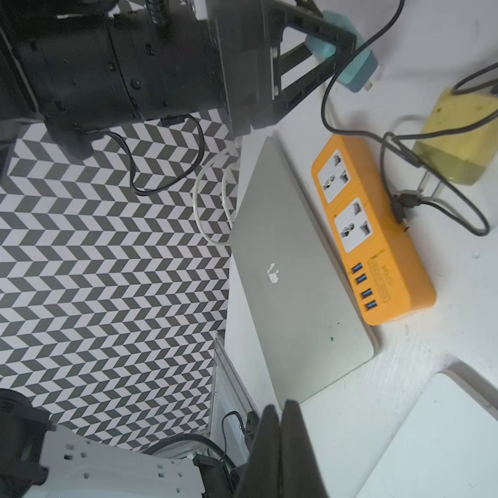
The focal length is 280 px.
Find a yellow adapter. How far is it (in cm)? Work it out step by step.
Position in the image: (392, 286)
Opposite edges: (333, 136), (403, 314)
Apparent size = √((403 − 333)² + (314 − 136)²) = 191 px
True size ≈ 15.5 cm
Depth = focal length × true size / apparent size = 280 × 15.5 / 191 = 22.7 cm
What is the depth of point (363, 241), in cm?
23.1
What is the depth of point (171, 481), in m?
0.357
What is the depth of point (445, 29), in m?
0.192
